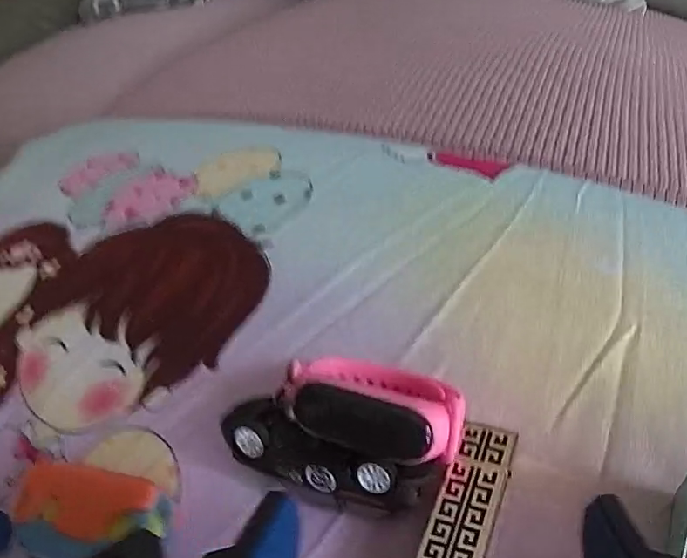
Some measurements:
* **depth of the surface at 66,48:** 86.7cm
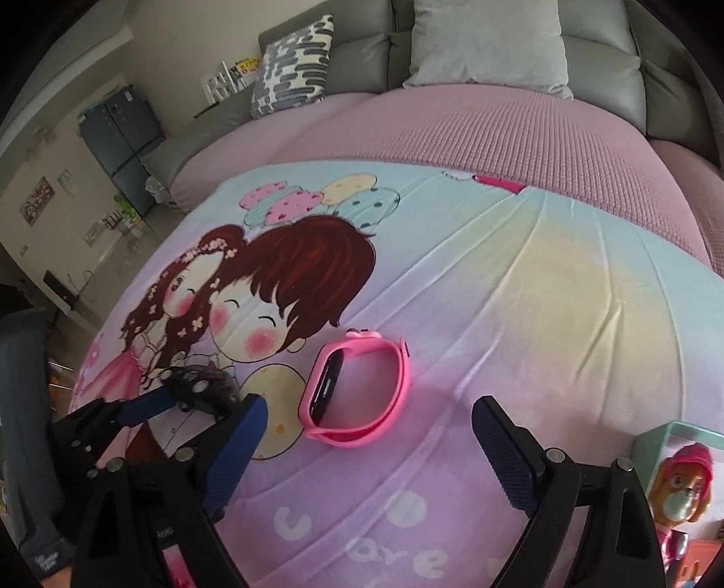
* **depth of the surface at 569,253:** 14.8cm
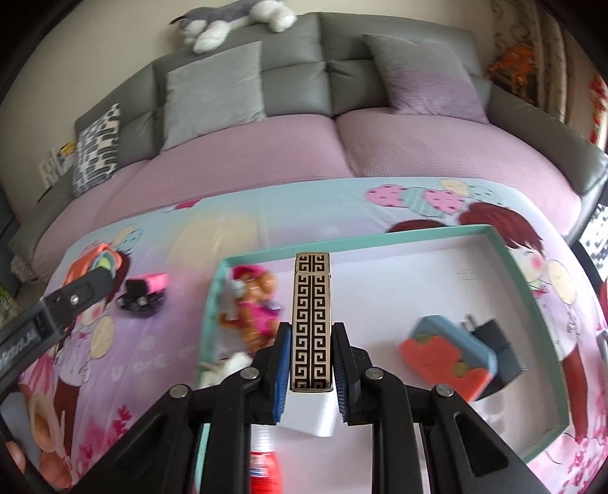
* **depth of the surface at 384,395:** 6.4cm
